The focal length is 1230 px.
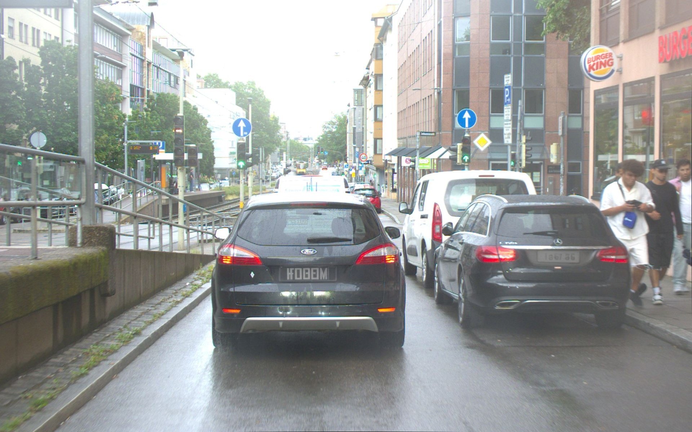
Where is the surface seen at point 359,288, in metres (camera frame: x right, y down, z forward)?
(0.14, 0.66, 10.66)

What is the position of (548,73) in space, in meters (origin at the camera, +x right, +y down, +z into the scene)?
(9.36, -6.29, 56.43)

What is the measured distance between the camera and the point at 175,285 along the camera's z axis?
56.8 ft

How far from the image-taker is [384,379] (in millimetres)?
10399

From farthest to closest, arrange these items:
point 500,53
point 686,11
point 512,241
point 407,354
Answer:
point 500,53, point 686,11, point 512,241, point 407,354

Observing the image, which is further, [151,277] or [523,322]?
[151,277]

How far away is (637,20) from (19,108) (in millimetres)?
51786

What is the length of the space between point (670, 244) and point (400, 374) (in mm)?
5653

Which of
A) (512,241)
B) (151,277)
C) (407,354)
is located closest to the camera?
(407,354)

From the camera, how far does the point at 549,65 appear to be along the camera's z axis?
185ft

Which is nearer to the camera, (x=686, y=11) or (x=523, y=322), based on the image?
(x=523, y=322)

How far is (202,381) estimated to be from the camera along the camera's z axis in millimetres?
10125

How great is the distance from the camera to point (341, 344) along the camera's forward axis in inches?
414

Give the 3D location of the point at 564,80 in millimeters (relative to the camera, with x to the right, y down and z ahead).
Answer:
(10053, -5943, 56340)

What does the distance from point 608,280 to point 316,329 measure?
3599 millimetres

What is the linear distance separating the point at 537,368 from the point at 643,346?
218 cm

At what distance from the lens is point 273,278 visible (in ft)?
34.5

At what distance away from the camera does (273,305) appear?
10555 millimetres

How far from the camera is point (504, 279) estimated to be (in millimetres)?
12657

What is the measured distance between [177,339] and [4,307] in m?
4.51

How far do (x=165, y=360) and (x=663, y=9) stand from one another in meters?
12.6

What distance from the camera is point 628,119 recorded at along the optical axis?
73.5 ft

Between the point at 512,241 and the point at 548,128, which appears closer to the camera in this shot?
the point at 512,241
